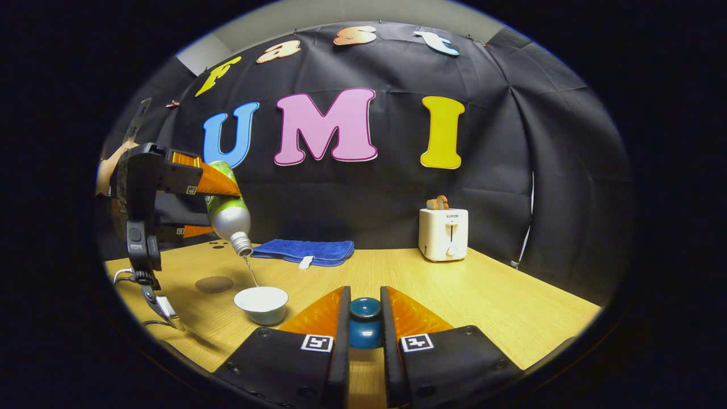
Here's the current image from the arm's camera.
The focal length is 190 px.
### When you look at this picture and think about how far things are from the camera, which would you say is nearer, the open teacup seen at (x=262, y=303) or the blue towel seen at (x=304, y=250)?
The open teacup

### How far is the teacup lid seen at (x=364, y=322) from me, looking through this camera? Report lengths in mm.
96 mm

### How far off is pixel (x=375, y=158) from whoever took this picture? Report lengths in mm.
586 mm

